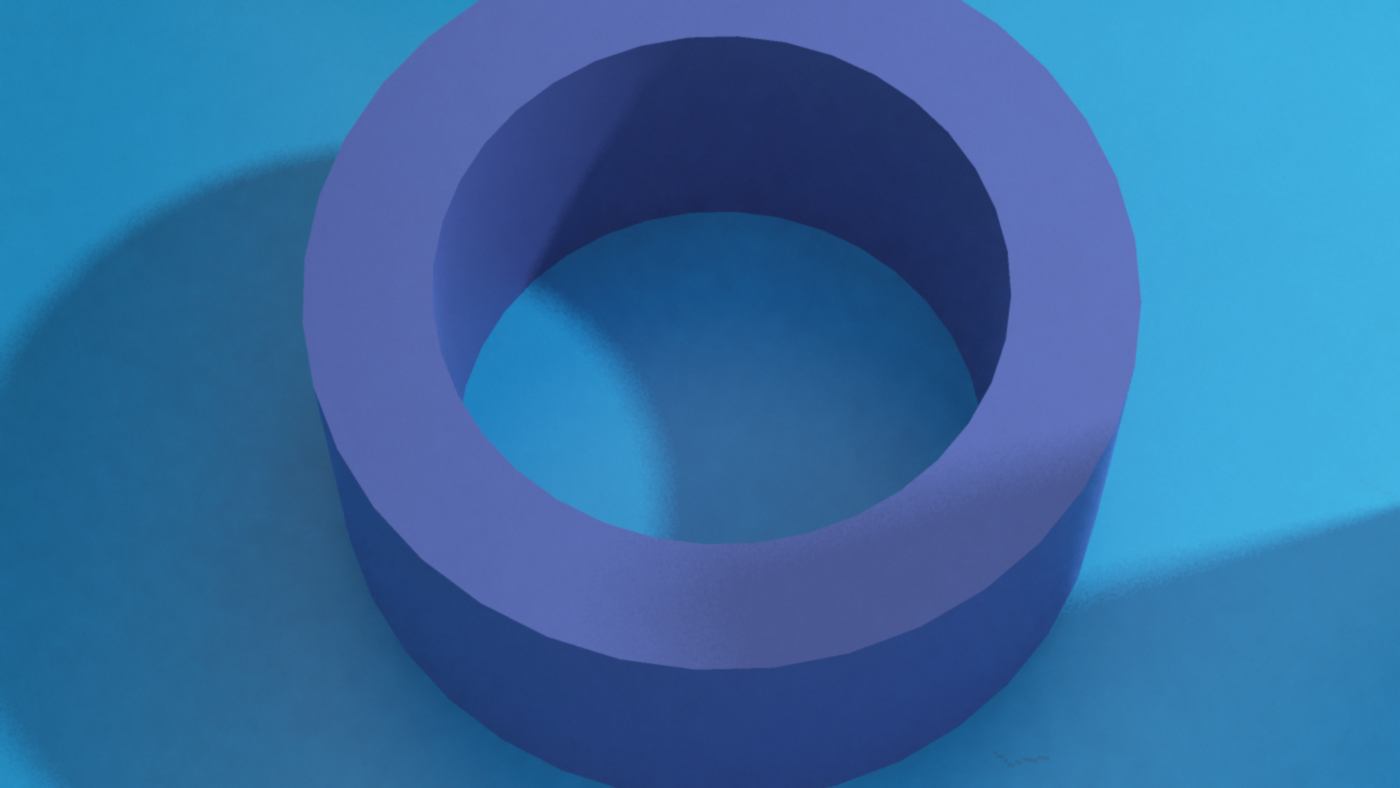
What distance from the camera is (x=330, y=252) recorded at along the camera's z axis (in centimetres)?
43.2

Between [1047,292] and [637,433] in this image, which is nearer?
[1047,292]

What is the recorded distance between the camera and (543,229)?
0.475 meters

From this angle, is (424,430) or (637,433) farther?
(637,433)

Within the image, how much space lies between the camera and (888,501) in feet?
1.364

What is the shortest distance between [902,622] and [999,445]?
0.028 m

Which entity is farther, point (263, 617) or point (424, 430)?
point (263, 617)

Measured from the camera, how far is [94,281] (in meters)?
0.485

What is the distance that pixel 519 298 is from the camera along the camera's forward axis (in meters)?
0.484

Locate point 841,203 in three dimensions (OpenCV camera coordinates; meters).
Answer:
(0.021, -0.028, 0.479)

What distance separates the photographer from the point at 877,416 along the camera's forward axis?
1.558ft

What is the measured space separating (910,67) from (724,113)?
0.107 ft

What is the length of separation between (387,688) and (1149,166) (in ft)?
0.457

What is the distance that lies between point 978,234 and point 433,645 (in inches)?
3.65

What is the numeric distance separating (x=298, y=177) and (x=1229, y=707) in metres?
0.159

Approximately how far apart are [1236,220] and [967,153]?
2.66 inches

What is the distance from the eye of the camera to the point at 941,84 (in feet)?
1.456

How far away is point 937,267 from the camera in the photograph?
47.1 cm

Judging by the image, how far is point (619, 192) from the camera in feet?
1.572

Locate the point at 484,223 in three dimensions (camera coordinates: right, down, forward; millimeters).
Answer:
(-30, -24, 455)

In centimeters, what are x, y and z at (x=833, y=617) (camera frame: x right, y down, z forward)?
(1.7, 2.8, 40.9)
